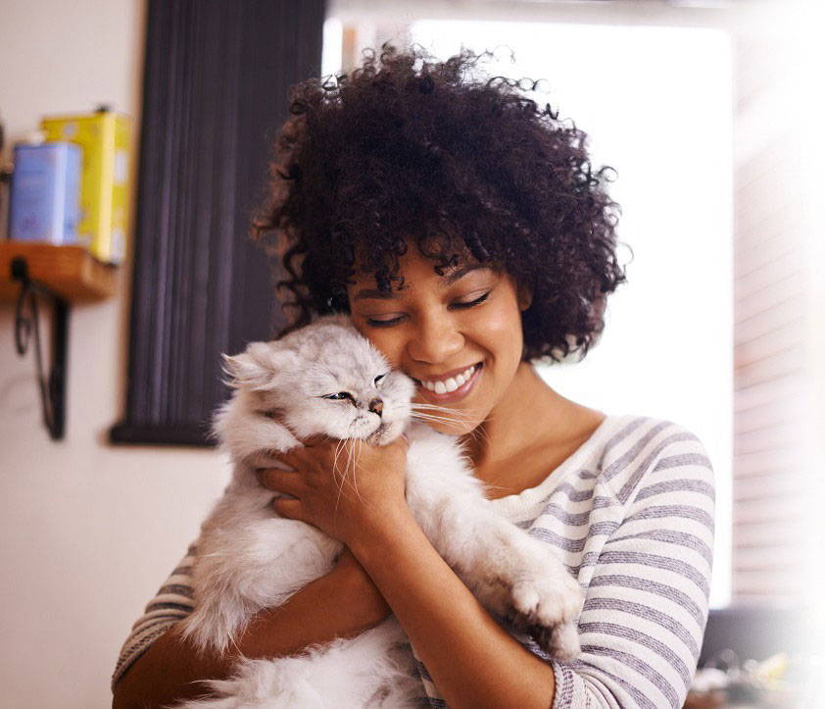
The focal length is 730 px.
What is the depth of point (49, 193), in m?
2.148
